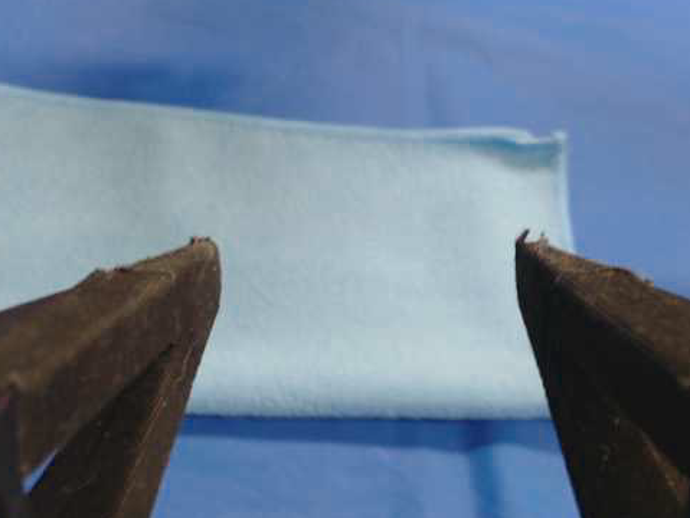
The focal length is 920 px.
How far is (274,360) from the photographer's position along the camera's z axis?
12.77 inches

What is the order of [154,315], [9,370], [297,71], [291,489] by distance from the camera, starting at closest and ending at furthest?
[9,370] → [154,315] → [291,489] → [297,71]

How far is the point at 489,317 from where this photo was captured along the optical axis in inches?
14.24

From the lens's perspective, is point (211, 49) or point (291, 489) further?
point (211, 49)

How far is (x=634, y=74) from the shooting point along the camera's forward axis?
465mm

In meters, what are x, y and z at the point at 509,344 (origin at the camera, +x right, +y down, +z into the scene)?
(0.064, 0.033, 0.355)

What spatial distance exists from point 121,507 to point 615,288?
75 millimetres

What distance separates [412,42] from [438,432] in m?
0.21

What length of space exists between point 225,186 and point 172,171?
0.03 meters

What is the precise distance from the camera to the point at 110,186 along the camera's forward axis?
0.38 meters

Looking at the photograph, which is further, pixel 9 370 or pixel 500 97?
pixel 500 97

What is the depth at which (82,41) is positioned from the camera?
43.5 cm

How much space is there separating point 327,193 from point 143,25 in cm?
14.2

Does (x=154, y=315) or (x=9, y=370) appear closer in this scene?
(x=9, y=370)

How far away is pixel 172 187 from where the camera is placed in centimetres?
38.0

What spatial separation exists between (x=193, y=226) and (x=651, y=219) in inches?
7.96

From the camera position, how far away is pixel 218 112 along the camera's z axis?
1.327 feet

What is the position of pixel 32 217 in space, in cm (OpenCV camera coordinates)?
(-12.6, -1.7, 37.1)

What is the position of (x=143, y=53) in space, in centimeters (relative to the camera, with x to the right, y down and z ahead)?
(-9.6, -9.8, 43.5)

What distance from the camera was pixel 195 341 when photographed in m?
0.15

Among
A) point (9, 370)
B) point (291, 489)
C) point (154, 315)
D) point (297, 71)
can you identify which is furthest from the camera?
point (297, 71)

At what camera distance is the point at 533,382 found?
34.6cm

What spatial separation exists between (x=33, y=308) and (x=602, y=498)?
0.264 ft
